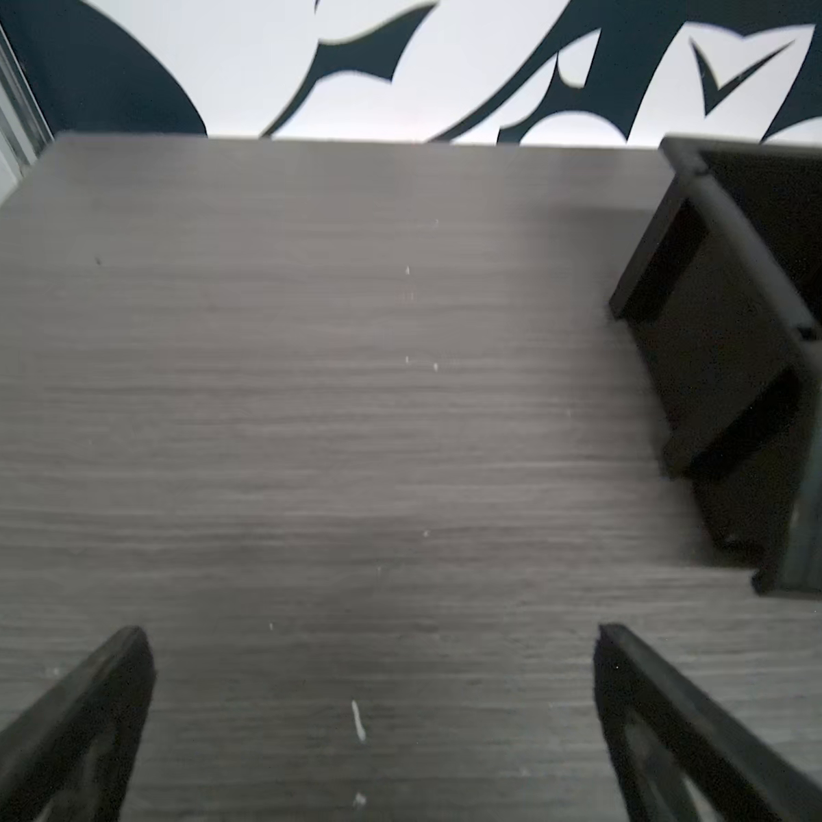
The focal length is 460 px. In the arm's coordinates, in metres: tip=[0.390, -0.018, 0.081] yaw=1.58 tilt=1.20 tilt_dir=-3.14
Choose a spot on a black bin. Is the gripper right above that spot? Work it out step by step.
Black bin: at (791, 381)
Where the gripper would land: (357, 723)
Error right in the picture ≈ 0.137 m
Error up in the picture ≈ 0.074 m
Picture right, in the arm's axes = (cos(yaw), sin(yaw)) = (cos(1.58), sin(1.58)) = (-0.009, 1.000)
Picture up, in the arm's axes = (-sin(yaw), cos(yaw)) = (-1.000, -0.009)
Move = error right × picture right + error up × picture up = 0.137 × (-0.009, 1.000) + 0.074 × (-1.000, -0.009) = (-0.075, 0.136) m
New position = tip + move = (0.390, -0.018) + (-0.075, 0.136) = (0.315, 0.118) m
Length of the move = √((-0.075)² + 0.136²) = 0.155 m
Lined up (within 0.02 m)? 0.155 ≥ 0.02, so no
